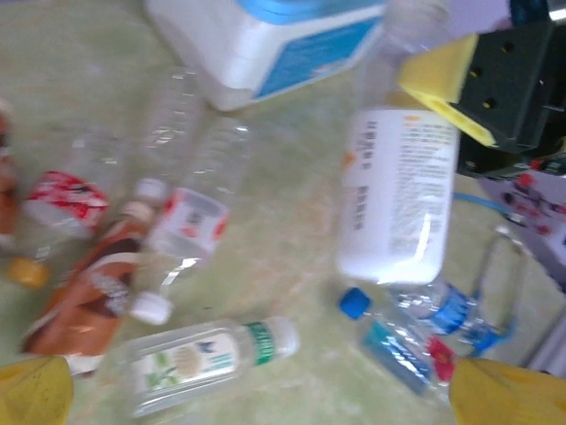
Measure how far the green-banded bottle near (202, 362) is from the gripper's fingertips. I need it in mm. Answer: ~226 mm
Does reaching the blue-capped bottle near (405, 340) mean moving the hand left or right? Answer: Right
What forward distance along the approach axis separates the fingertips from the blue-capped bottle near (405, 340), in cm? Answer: ~24.0 cm
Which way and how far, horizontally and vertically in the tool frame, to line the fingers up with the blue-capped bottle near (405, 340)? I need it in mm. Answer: Right: 158 mm, down: 233 mm
